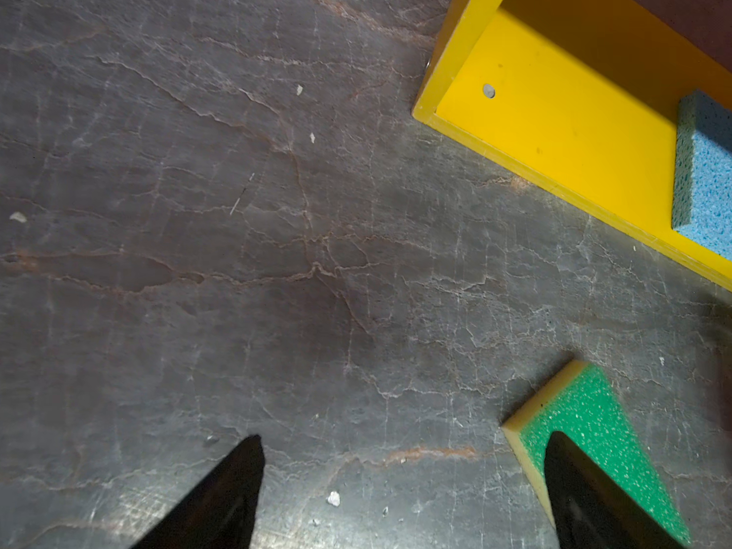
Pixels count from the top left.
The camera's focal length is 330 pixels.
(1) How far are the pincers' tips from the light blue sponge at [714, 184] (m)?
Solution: 0.313 meters
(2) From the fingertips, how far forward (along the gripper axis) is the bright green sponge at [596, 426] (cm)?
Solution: 7.2 centimeters
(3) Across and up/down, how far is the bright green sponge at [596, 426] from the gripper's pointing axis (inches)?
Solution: 4.4 inches to the right; 3.2 inches down
